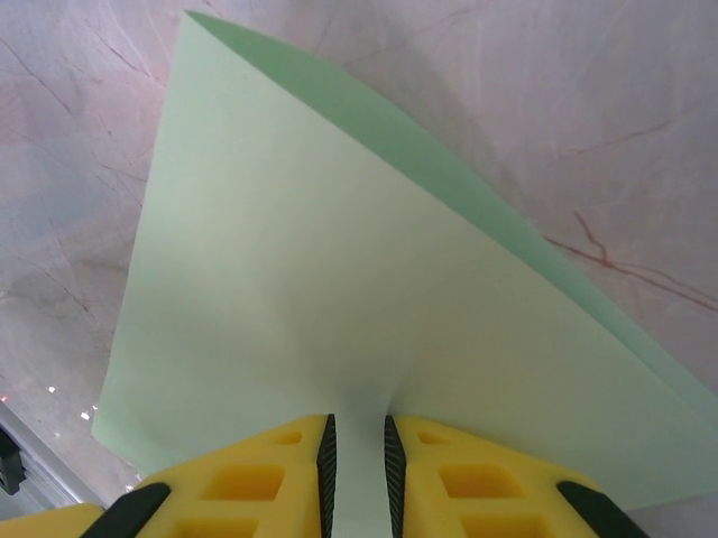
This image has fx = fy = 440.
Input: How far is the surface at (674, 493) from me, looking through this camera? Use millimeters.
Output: 64 millimeters
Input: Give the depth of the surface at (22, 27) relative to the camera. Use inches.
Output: 3.9 inches
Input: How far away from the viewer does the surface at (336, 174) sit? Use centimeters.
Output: 6.7 centimeters
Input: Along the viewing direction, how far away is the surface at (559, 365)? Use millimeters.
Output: 63 millimeters
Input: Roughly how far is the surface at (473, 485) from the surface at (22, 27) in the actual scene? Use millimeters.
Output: 132 millimeters
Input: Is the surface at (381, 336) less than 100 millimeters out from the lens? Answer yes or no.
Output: Yes
